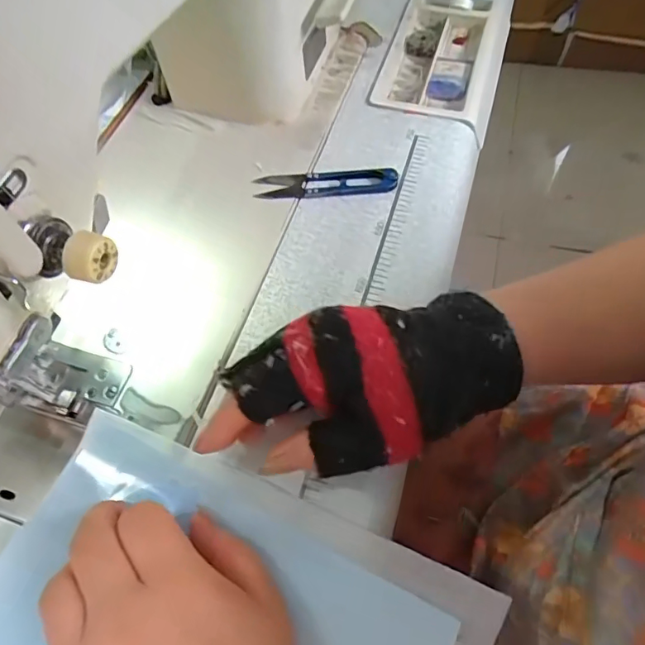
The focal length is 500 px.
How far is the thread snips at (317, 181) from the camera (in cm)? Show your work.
Edges: (256, 194), (397, 185)
Actual span ≈ 10.6 cm
Span in the image = sqrt((397 - 256)^2 + (194 - 185)^2) = 141 px
Distance from the camera = focal length * actual span / span in the image = 500 * 10.6 / 141 = 37.6 cm
